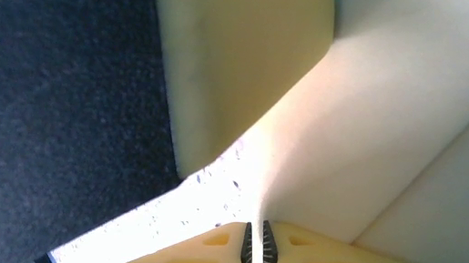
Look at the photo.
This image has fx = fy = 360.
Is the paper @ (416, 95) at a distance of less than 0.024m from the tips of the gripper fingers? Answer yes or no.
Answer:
no
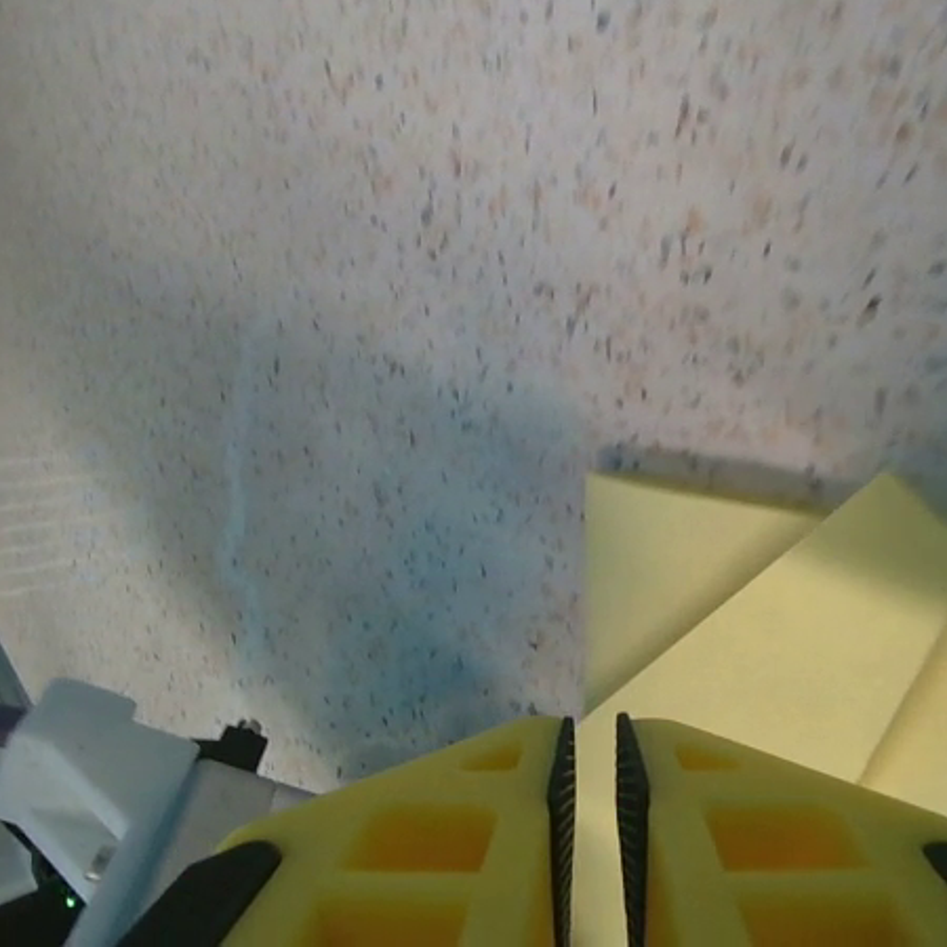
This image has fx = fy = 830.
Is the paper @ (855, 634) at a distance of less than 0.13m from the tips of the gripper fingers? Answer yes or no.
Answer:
yes
